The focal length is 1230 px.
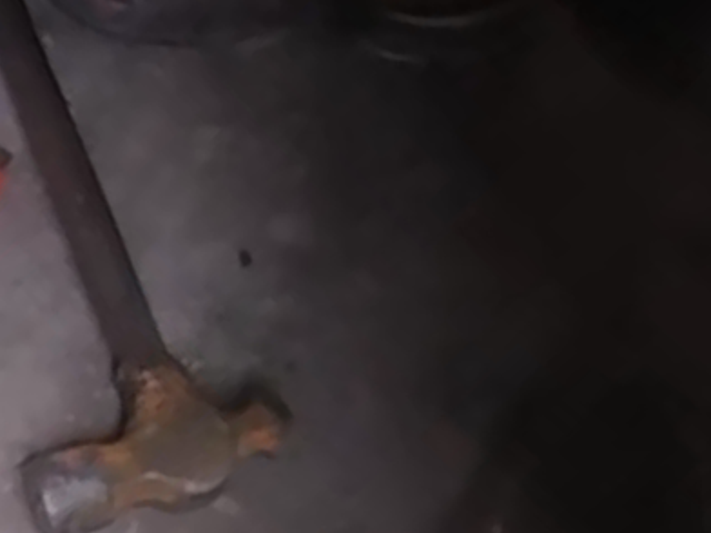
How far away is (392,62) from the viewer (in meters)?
0.69

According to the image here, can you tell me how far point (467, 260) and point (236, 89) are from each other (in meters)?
0.15

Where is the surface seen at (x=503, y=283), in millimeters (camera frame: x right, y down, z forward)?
(70, 9, 638)

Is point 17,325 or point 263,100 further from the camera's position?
point 263,100

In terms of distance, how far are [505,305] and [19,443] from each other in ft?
0.81

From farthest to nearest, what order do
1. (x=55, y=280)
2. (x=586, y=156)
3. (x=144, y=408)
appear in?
(x=586, y=156) → (x=55, y=280) → (x=144, y=408)

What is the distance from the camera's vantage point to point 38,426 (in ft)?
1.83

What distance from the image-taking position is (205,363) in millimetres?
593

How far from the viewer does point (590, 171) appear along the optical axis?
668 mm

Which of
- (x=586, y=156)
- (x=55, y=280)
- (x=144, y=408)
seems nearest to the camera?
(x=144, y=408)

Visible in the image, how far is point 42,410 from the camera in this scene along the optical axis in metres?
0.56

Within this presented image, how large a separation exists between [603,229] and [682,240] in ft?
0.12

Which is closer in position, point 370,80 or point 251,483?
point 251,483

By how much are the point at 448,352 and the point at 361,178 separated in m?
0.11

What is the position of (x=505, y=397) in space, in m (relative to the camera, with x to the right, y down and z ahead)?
(0.068, 0.062, 0.604)

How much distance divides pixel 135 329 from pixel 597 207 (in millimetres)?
243

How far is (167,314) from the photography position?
1.979 ft

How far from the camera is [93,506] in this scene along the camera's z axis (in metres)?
0.52

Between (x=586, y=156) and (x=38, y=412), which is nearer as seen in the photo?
(x=38, y=412)

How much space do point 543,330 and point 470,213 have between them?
76 millimetres

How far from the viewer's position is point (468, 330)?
0.62 metres

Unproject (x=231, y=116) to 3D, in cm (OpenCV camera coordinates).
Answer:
(-6.7, -8.0, 66.9)

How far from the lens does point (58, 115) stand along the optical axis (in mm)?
647
